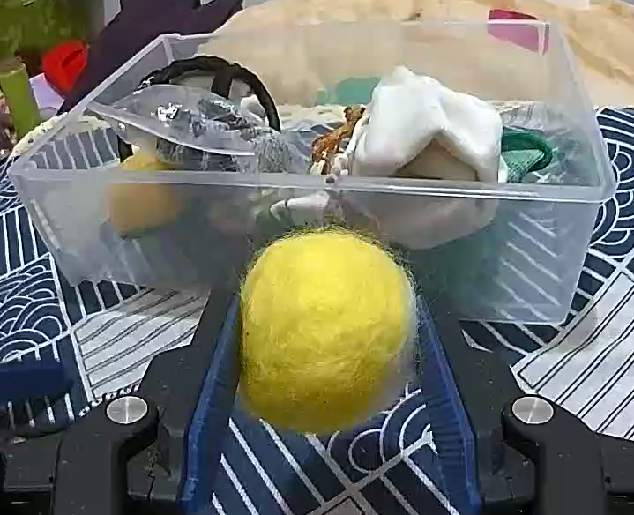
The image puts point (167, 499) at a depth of 2.7 inches.
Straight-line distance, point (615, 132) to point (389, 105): 6.4 inches.
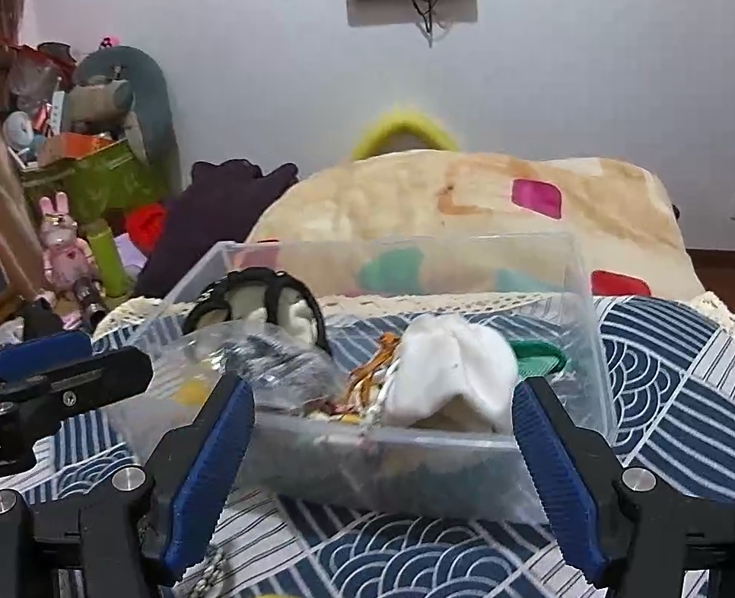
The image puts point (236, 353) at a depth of 8.3 inches.
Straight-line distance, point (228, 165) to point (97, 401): 35.5 inches.
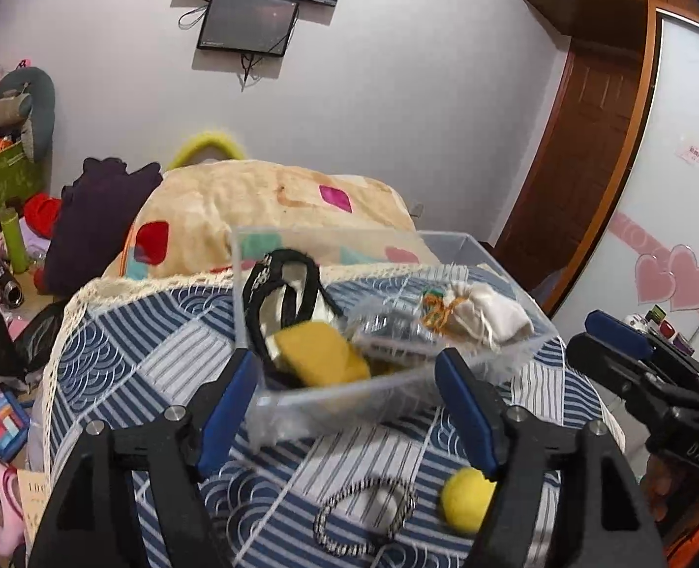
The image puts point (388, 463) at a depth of 7.2 inches.
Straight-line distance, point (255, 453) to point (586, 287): 56.5 inches.
